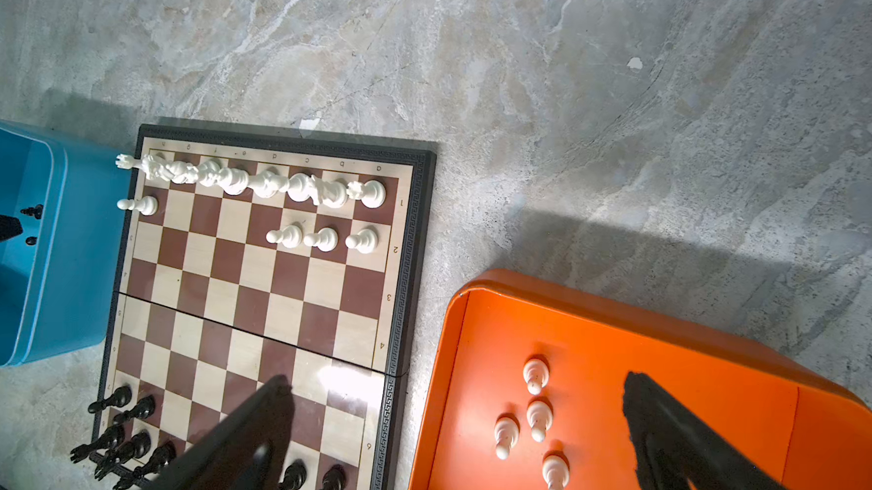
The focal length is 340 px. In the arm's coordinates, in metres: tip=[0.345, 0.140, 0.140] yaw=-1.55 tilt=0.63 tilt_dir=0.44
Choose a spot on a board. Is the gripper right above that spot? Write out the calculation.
Board: pixel (233, 309)
Spot straight below the gripper: (507, 305)
Offset right in the picture ≈ -0.216 m
Offset up in the picture ≈ -0.012 m
Picture right, in the arm's axes = (cos(yaw), sin(yaw)) = (cos(-1.55), sin(-1.55)) = (0.021, -1.000)
Picture up, in the arm's axes = (-sin(yaw), cos(yaw)) = (1.000, 0.021)
Move = offset right * picture right + offset up * picture up = -0.216 * (0.021, -1.000) + (-0.012) * (1.000, 0.021) = (-0.017, 0.216) m
Target = tip + move = (0.345, 0.140) + (-0.017, 0.216) = (0.328, 0.356) m
Distance to move = sqrt((-0.017)^2 + 0.216^2) = 0.217 m
Lined up (within 0.02 m)? 0.217 >= 0.02, so no
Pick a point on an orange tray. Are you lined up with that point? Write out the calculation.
Orange tray: pixel (803, 428)
Spot straight below the gripper: (507, 305)
Offset right in the picture ≈ 0.148 m
Offset up in the picture ≈ -0.049 m
Picture right, in the arm's axes = (cos(yaw), sin(yaw)) = (cos(-1.55), sin(-1.55)) = (0.021, -1.000)
Picture up, in the arm's axes = (-sin(yaw), cos(yaw)) = (1.000, 0.021)
Move = offset right * picture right + offset up * picture up = 0.148 * (0.021, -1.000) + (-0.049) * (1.000, 0.021) = (-0.046, -0.149) m
Target = tip + move = (0.345, 0.140) + (-0.046, -0.149) = (0.299, -0.009) m
Distance to move = sqrt((-0.046)^2 + (-0.149)^2) = 0.156 m
Lined up (within 0.02 m)? 0.156 >= 0.02, so no
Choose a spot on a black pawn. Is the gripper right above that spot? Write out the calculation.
Black pawn: pixel (111, 438)
Spot straight below the gripper: (507, 305)
Offset right in the picture ≈ -0.335 m
Offset up in the picture ≈ -0.117 m
Picture right, in the arm's axes = (cos(yaw), sin(yaw)) = (cos(-1.55), sin(-1.55)) = (0.021, -1.000)
Picture up, in the arm's axes = (-sin(yaw), cos(yaw)) = (1.000, 0.021)
Move = offset right * picture right + offset up * picture up = -0.335 * (0.021, -1.000) + (-0.117) * (1.000, 0.021) = (-0.124, 0.333) m
Target = tip + move = (0.345, 0.140) + (-0.124, 0.333) = (0.221, 0.473) m
Distance to move = sqrt((-0.124)^2 + 0.333^2) = 0.355 m
Lined up (within 0.02 m)? 0.355 >= 0.02, so no
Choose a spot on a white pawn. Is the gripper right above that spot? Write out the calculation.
White pawn: pixel (147, 205)
Spot straight below the gripper: (507, 305)
Offset right in the picture ≈ -0.309 m
Offset up in the picture ≈ 0.067 m
Picture right, in the arm's axes = (cos(yaw), sin(yaw)) = (cos(-1.55), sin(-1.55)) = (0.021, -1.000)
Picture up, in the arm's axes = (-sin(yaw), cos(yaw)) = (1.000, 0.021)
Move = offset right * picture right + offset up * picture up = -0.309 * (0.021, -1.000) + 0.067 * (1.000, 0.021) = (0.061, 0.310) m
Target = tip + move = (0.345, 0.140) + (0.061, 0.310) = (0.406, 0.450) m
Distance to move = sqrt(0.061^2 + 0.310^2) = 0.316 m
Lined up (within 0.02 m)? 0.316 >= 0.02, so no
